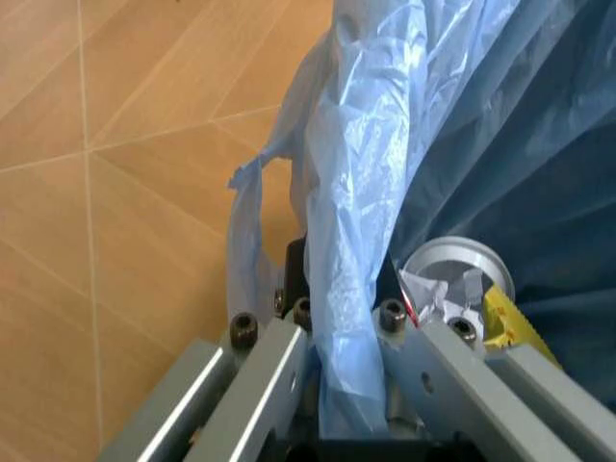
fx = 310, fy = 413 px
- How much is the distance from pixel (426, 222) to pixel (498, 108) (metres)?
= 0.076
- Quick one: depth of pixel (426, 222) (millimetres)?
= 238
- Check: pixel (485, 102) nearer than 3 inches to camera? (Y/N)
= N
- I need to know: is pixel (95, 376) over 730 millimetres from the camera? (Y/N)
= N
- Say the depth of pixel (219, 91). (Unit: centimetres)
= 60.2
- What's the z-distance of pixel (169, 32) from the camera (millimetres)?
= 643
